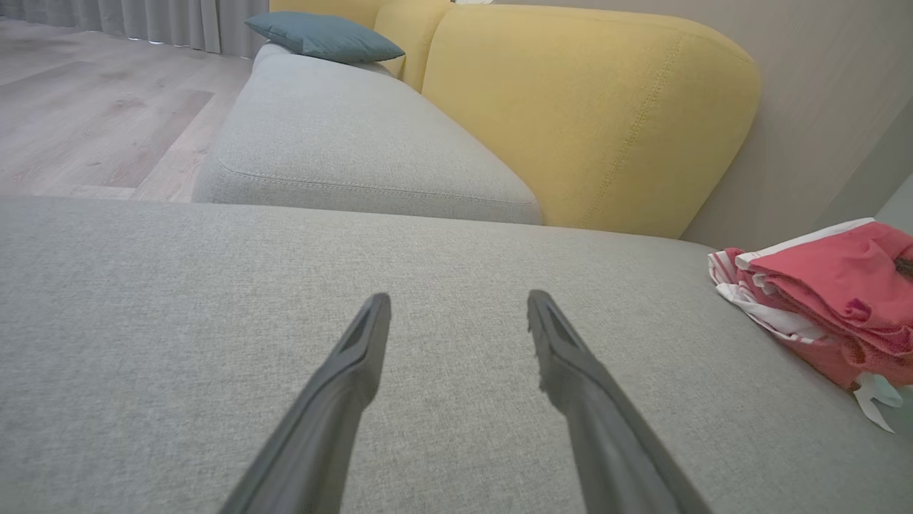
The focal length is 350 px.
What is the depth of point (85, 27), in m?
2.360
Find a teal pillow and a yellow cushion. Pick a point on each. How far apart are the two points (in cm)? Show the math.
Teal pillow: pixel (318, 36), depth ≈ 130.1 cm
Yellow cushion: pixel (603, 97), depth ≈ 58.8 cm
Offset across the image ≈ 98.0 cm
Depth offset = 130.1 - 58.8 = 71.3 cm
Straight-line distance = sqrt(offset across the image^2 + depth offset^2) = sqrt(98.0^2 + 71.3^2) = 121.2 cm
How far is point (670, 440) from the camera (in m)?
0.198
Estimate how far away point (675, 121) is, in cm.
55.0
